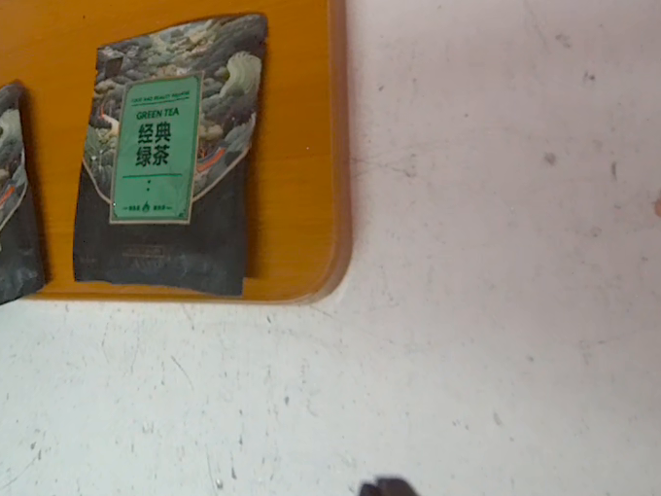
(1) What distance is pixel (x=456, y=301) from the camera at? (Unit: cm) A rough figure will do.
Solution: Around 20 cm.
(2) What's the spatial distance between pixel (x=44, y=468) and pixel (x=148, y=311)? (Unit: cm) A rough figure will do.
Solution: About 7 cm, straight-line.
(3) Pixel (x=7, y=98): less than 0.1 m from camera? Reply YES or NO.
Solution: NO
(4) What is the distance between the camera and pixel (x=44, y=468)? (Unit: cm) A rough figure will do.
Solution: The depth is 25 cm.
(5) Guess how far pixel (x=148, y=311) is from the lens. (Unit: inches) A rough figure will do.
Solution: Approximately 9 in.
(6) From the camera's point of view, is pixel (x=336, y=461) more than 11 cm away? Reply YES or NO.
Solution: YES
